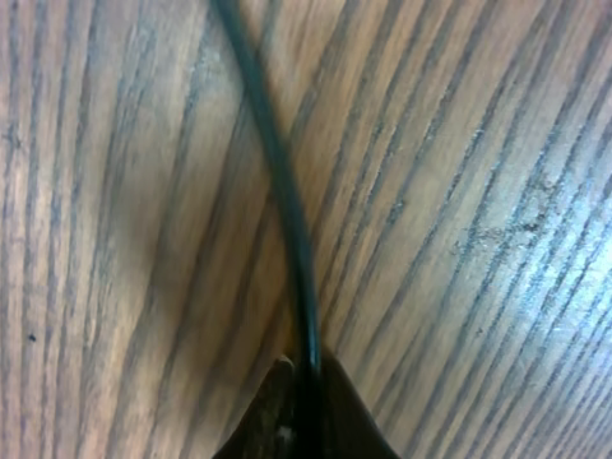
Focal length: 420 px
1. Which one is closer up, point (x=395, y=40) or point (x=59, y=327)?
Going with point (x=395, y=40).
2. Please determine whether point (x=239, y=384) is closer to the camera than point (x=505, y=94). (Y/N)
N
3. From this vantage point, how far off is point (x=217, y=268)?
9.1 cm.
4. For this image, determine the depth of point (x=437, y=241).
Estimated at 8.7 cm.
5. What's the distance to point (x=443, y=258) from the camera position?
Close to 8.8 cm.
